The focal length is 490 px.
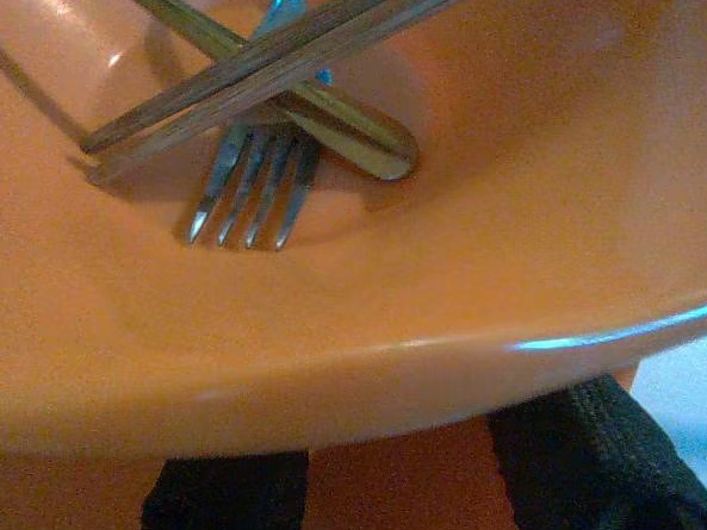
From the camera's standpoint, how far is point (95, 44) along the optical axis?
133 millimetres

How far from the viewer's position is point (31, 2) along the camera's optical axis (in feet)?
0.417

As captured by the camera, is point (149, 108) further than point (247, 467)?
Yes

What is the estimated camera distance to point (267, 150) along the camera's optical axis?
0.119 metres

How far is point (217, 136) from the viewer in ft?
0.398

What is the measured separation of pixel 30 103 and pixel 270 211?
6.5cm

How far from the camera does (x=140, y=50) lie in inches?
5.31

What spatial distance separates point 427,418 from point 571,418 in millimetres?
23

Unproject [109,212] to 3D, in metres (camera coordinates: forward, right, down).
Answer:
(0.110, -0.056, -0.012)

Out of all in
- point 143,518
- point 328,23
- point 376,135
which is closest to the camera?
point 143,518

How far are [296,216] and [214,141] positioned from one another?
30 mm

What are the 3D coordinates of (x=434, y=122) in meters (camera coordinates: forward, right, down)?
(0.121, 0.020, -0.036)

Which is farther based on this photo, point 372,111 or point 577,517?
point 372,111

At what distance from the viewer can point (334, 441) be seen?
0.053 meters

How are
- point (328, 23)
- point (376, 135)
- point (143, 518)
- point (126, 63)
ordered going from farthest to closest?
point (126, 63) → point (376, 135) → point (328, 23) → point (143, 518)

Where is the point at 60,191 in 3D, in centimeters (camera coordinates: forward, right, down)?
(10.8, -6.6, -1.7)

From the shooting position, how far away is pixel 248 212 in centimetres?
11.5

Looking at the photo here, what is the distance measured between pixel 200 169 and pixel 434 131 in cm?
5.9

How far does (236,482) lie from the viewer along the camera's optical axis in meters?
0.063

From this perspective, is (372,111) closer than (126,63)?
Yes

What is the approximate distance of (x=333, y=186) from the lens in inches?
4.60

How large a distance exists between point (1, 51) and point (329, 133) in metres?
0.084

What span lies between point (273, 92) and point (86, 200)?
0.165 ft
